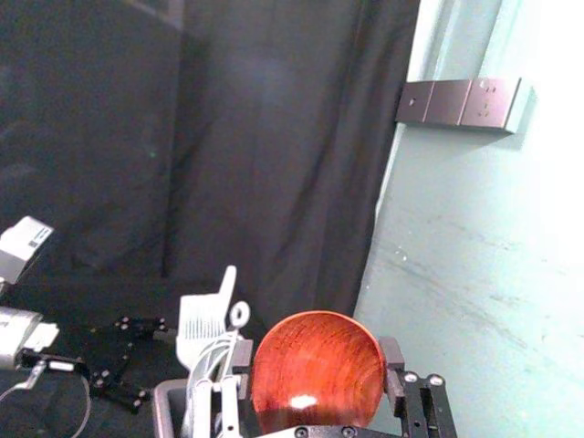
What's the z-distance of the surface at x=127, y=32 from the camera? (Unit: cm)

64.4 centimeters.

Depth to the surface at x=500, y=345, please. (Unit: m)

0.625 meters.

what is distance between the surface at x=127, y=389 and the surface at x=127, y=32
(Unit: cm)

60.0 centimeters.

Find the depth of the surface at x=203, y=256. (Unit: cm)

86.0 centimeters.

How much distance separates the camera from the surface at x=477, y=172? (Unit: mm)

685 millimeters.

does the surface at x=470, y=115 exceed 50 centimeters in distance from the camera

Yes.

